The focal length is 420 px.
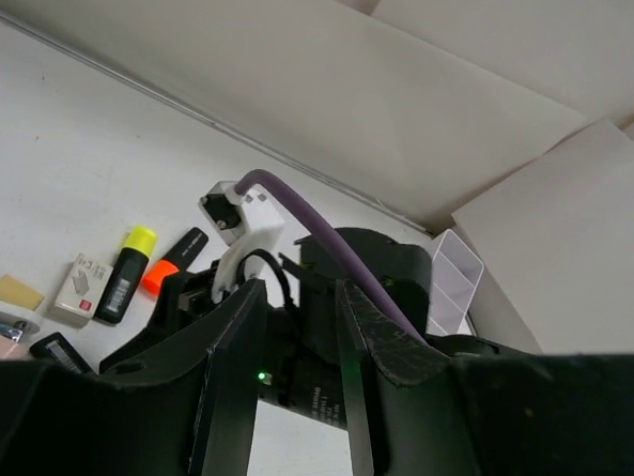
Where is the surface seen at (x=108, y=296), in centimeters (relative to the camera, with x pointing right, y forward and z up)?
(-18.0, 35.9, -5.1)

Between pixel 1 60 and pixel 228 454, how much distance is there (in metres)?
0.523

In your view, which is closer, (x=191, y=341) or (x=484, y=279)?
(x=191, y=341)

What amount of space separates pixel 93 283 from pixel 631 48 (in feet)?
2.922

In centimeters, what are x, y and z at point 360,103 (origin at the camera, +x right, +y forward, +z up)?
(7.3, 69.8, 22.4)

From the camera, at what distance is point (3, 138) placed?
15.29 inches

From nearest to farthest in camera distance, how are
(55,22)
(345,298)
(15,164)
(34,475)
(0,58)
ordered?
(34,475) → (345,298) → (15,164) → (0,58) → (55,22)

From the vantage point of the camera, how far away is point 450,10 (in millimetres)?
595

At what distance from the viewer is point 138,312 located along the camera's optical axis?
38.3 cm

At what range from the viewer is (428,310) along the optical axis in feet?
0.632

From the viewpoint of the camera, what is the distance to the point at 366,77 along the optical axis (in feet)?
2.163

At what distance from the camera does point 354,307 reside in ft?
0.366

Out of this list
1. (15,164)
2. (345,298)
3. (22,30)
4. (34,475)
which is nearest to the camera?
(34,475)

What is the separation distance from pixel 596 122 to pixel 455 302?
0.528 metres

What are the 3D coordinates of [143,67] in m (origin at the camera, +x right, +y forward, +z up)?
(-0.244, 0.586, 0.239)

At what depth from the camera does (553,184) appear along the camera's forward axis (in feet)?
2.867

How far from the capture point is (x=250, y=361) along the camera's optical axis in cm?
12.0

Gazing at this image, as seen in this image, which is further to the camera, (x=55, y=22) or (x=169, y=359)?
(x=55, y=22)

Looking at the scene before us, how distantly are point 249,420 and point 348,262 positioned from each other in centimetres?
6.4

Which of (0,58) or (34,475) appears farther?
(0,58)

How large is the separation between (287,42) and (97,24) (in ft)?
0.802

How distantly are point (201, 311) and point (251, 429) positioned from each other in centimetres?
13.2

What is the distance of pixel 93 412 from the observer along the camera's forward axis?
0.141ft
